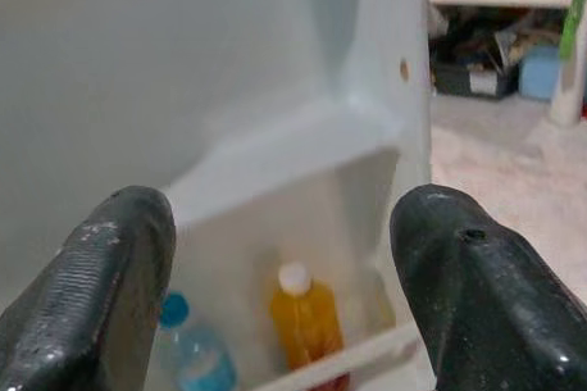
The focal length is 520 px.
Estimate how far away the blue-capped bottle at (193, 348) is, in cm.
52.0
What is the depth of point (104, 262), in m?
0.068
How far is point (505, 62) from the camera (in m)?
1.365
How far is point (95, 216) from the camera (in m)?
0.083
